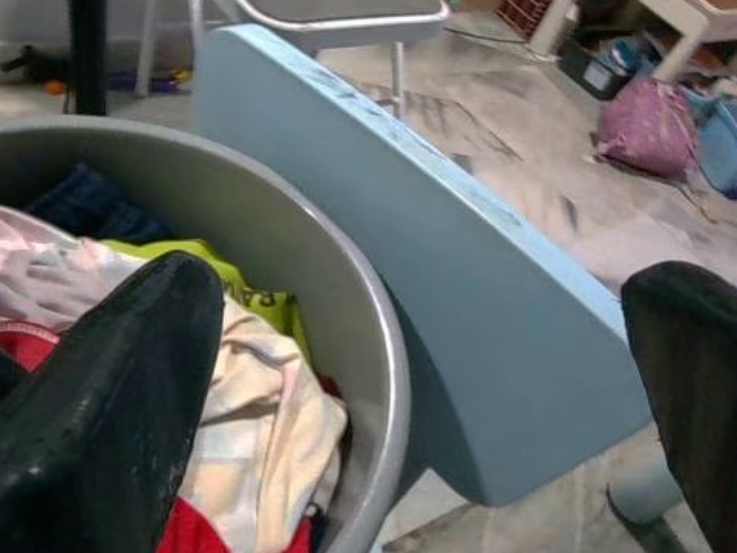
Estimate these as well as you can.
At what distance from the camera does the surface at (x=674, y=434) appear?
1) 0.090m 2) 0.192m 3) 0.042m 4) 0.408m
1) 0.090m
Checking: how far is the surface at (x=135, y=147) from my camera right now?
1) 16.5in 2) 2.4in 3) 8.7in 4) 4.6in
1) 16.5in
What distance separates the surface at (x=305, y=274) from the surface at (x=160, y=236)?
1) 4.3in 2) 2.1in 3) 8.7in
1) 4.3in
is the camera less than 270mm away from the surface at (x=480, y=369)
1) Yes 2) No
2) No
